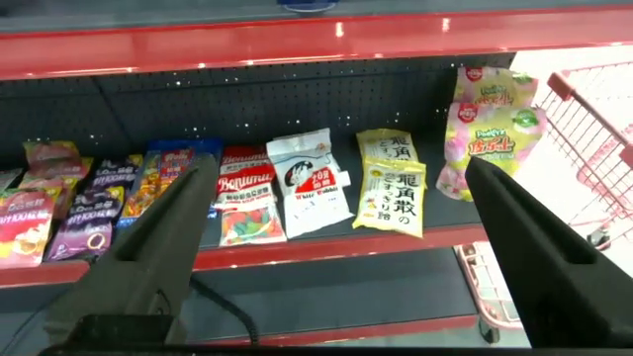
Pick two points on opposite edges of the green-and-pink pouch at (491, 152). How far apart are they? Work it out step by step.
Actual size ≈ 15.5 cm
Edges: (444, 145), (525, 158)
Size in pixels = √((525 − 444)² + (158 − 145)²) = 82 px
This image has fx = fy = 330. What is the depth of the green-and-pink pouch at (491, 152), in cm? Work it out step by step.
Distance = focal length × actual size / size in pixels = 330 × 15.5 / 82 = 62.4 cm
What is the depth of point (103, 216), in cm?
64.8
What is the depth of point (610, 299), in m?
0.067
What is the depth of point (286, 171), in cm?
67.7
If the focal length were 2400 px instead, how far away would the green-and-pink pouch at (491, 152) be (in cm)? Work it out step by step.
Distance = focal length × actual size / size in pixels = 2400 × 15.5 / 82 = 453.7 cm
